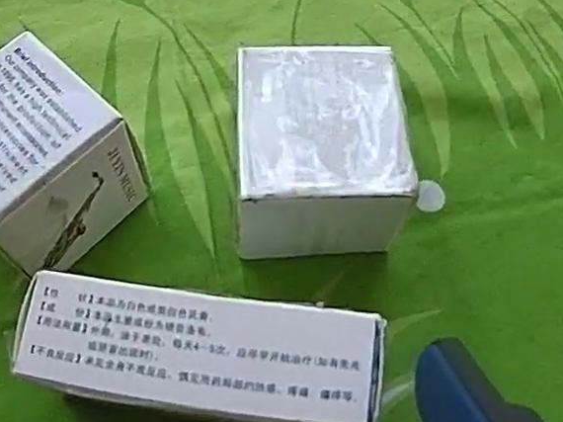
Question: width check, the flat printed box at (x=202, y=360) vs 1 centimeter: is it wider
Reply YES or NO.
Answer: YES.

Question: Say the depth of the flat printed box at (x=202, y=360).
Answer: 112 millimeters.

